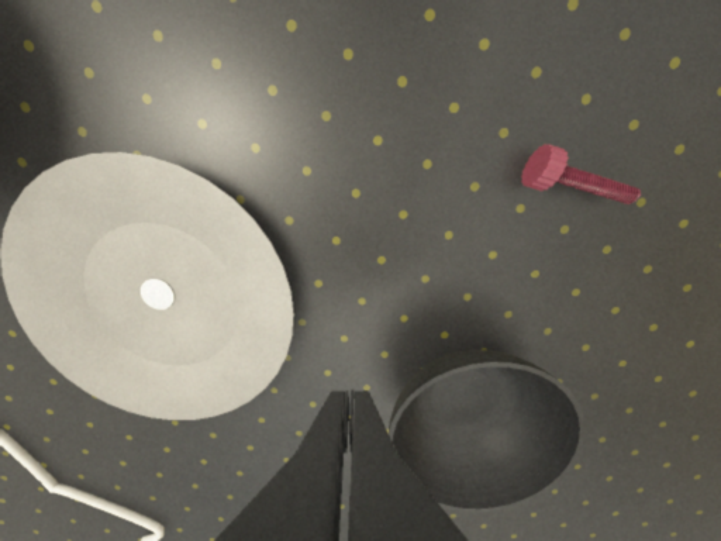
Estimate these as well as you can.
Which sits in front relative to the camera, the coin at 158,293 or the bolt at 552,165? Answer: The bolt sits closer.
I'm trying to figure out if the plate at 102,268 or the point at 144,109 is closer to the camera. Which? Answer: The point at 144,109.
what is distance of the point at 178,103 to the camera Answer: The depth is 0.168 meters.
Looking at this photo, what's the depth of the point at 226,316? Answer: 0.206 meters or so.
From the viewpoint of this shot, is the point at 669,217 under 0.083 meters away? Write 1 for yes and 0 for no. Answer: 0
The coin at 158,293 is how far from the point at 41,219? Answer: Around 0.079 meters.
